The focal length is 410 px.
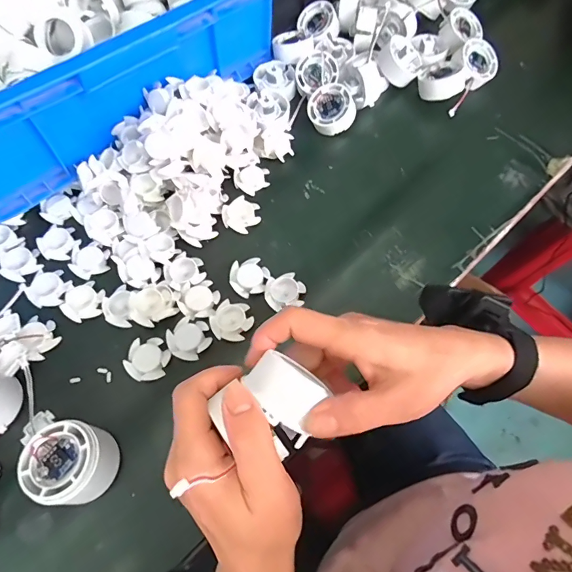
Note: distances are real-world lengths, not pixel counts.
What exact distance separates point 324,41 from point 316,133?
0.473 feet

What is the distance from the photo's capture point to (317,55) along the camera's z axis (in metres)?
0.507

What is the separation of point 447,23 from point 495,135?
0.552 ft

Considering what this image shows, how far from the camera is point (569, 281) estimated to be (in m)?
1.215

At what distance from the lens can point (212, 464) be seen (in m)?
0.209

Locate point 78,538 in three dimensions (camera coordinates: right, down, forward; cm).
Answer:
(-16.7, 20.4, 32.7)

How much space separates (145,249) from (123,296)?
0.053 m

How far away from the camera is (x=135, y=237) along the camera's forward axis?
423 mm

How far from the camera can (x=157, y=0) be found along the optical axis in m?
0.497

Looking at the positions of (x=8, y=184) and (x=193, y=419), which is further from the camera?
(x=8, y=184)

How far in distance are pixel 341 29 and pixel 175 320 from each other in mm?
449

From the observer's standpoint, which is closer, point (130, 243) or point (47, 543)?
point (47, 543)

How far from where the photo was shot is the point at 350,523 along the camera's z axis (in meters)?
0.446

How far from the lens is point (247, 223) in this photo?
1.447ft

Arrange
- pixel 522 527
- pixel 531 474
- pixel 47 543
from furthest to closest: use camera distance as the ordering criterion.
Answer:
pixel 47 543 → pixel 531 474 → pixel 522 527

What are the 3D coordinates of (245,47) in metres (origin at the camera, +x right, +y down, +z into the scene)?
(-0.051, -0.301, 0.511)

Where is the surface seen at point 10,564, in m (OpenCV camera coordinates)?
(-0.219, 0.221, 0.322)

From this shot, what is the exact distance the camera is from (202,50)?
47.7cm

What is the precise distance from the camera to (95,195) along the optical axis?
17.11 inches

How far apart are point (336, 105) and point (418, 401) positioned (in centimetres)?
38.0

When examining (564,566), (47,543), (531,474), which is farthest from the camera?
(47,543)

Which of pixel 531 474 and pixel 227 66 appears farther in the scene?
pixel 227 66
